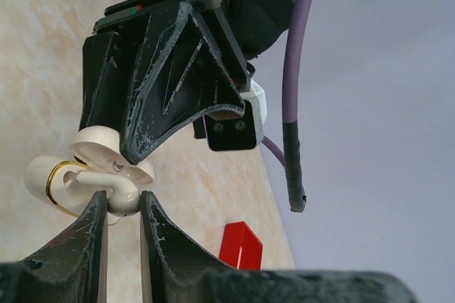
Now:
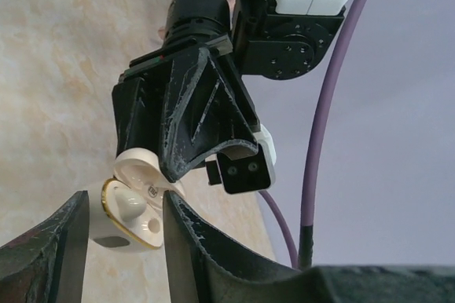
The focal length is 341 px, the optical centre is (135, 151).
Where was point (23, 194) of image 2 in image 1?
[0, 157]
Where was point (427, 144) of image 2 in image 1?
[450, 94]
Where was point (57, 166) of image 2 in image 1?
[39, 127]
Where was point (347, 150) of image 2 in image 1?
[360, 102]
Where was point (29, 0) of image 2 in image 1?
out of view
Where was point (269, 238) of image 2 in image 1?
[275, 196]
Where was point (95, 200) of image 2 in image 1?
moved
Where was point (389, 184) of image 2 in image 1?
[403, 138]
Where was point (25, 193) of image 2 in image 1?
[3, 156]
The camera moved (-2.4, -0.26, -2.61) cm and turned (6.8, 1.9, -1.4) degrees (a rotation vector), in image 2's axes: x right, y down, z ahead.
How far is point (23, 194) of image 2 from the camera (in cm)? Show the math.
Same point in image 1: (0, 157)
Lens distortion: small
Without the rotation = (0, 157) rotated by (-6.8, -1.9, 1.4) degrees = (-15, 195)
Parallax in x = -15 - 23 = -38 px
Pixels from centre = -15 - 135 = -150 px
Depth = (focal length * move right - pixels from centre * move ahead) / parallax = (341 * (-2.4) - (-150) * (-2.61)) / (-38) = (-818.4 - 391.5) / (-38) = -1209.9 / (-38) = 31.8 cm
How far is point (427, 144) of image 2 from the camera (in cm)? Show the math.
Same point in image 1: (450, 94)
Lens distortion: too large to triangulate
Estimated depth: about 58.3 cm
